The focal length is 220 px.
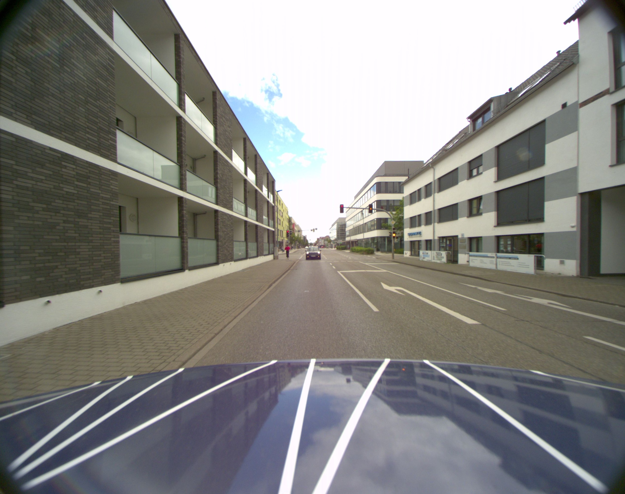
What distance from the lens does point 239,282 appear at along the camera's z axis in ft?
33.3

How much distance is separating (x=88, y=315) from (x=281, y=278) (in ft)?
26.2

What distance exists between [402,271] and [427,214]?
37.8ft

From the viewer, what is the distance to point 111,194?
203 inches

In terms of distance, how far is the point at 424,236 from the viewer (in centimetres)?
2263

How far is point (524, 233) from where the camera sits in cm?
1173

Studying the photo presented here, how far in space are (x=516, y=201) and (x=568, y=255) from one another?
401 cm

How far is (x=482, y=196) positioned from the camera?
14959 mm

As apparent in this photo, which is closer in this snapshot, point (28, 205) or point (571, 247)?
point (28, 205)

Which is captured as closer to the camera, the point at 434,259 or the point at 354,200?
the point at 434,259

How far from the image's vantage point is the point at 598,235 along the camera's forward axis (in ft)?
29.8

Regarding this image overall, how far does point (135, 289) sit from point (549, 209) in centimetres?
1688

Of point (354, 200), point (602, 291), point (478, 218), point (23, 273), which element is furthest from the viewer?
point (354, 200)

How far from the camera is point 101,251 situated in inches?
193

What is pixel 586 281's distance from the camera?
27.7 ft

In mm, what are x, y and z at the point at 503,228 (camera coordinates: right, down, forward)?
(11267, -1245, 13007)

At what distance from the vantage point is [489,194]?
14.1 m

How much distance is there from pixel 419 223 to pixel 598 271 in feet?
50.4

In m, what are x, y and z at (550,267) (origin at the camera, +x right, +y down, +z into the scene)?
(11.24, 0.87, 10.43)

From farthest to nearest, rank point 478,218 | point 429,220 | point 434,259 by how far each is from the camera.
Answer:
1. point 429,220
2. point 434,259
3. point 478,218

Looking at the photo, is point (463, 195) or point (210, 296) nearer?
point (210, 296)

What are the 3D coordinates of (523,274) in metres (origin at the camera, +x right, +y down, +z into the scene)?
(10.04, 1.21, 10.52)

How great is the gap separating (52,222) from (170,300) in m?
3.42
